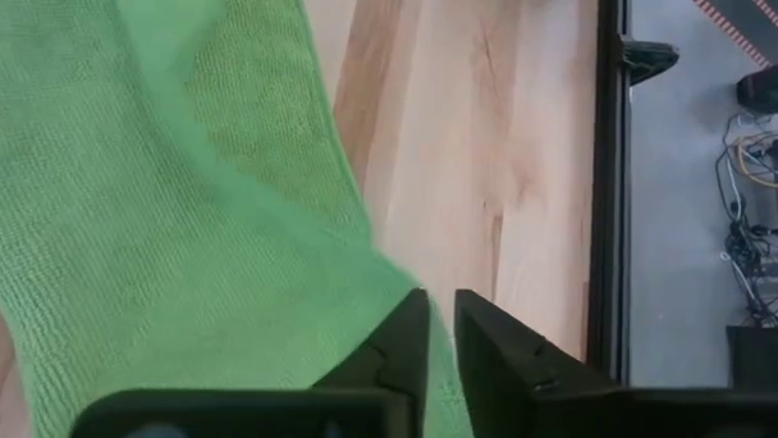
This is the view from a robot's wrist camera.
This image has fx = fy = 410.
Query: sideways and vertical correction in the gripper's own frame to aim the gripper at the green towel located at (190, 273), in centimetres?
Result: 10.5 cm to the left; 2.5 cm down
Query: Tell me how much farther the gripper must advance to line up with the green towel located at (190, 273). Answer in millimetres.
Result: approximately 68 mm
